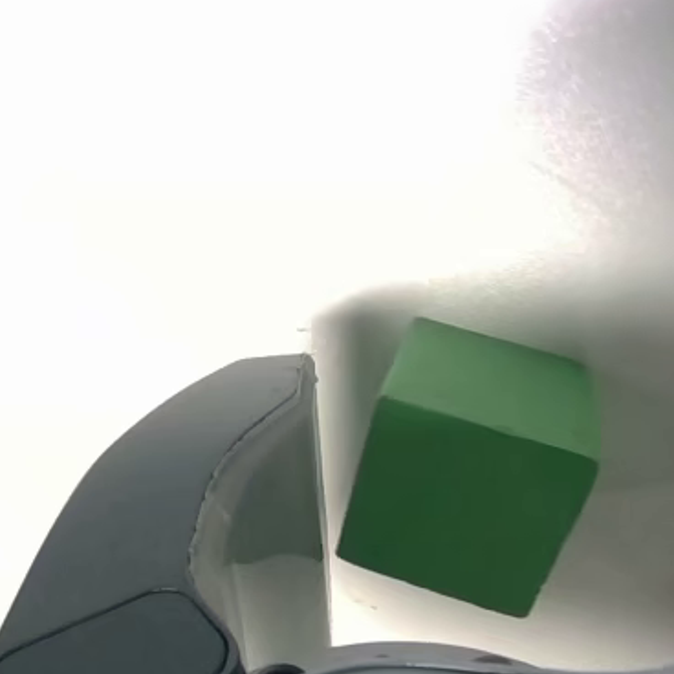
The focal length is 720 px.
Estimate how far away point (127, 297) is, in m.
0.176
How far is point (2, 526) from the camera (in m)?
0.232
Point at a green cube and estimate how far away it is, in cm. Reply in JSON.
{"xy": [477, 473], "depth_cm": 12.7}
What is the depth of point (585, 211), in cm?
13.6
